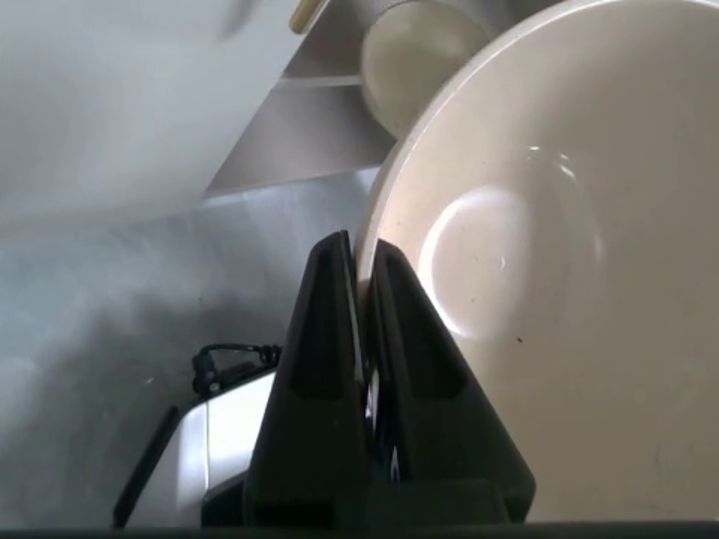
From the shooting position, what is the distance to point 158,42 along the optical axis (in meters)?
0.27

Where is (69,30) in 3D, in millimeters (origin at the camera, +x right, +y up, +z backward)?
(-147, 122, -237)

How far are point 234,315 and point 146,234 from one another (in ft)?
0.62

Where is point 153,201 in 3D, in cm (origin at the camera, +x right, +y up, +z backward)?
(-25.2, 8.3, -58.0)

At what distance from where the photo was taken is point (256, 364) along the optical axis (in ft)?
1.84

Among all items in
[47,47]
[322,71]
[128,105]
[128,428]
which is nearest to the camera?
[47,47]

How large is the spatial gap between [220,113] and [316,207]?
0.53m

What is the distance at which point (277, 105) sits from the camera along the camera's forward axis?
0.77 meters

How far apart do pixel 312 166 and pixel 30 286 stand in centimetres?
45.0

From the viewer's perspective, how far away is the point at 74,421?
2.075 ft

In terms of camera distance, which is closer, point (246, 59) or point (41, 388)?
point (246, 59)

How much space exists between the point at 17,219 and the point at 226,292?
354mm

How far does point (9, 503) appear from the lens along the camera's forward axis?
576mm

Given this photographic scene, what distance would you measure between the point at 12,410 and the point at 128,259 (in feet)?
0.83

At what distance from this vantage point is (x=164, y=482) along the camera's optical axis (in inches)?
18.79

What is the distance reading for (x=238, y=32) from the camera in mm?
293

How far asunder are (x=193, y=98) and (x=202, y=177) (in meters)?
0.21

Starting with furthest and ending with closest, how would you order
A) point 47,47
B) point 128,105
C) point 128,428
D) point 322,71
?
point 128,428, point 322,71, point 128,105, point 47,47

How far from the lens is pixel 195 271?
2.532 feet

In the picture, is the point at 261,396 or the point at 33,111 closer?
the point at 33,111

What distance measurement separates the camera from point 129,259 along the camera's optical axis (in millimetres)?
719

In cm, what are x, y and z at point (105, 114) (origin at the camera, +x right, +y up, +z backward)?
(-18.1, 11.0, -33.5)

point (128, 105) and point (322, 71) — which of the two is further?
point (322, 71)
